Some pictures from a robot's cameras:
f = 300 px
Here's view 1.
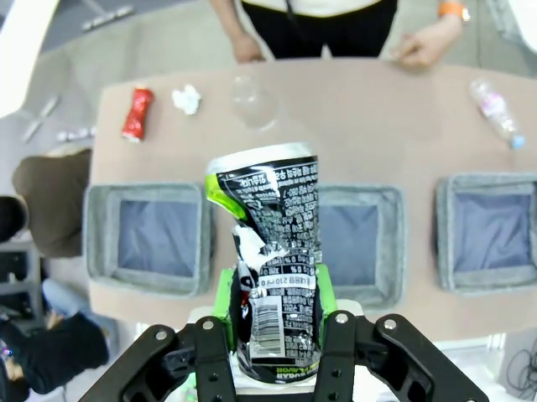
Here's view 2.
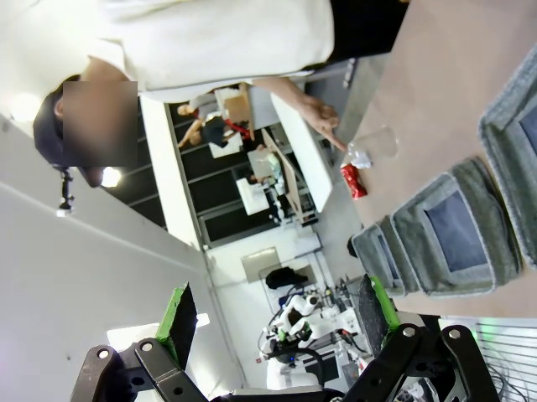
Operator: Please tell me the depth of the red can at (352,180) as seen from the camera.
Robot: Approximately 99 cm
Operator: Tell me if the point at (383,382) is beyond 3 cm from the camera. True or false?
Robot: True
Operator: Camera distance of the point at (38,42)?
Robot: Approximately 242 cm
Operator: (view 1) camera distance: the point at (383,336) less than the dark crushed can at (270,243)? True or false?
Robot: True
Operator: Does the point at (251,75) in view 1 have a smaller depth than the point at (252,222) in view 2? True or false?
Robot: True
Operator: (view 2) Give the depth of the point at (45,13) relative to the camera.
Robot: Approximately 210 cm
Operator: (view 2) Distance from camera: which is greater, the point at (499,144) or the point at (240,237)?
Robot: The point at (240,237)
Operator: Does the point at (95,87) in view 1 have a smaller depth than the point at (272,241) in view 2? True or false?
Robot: True
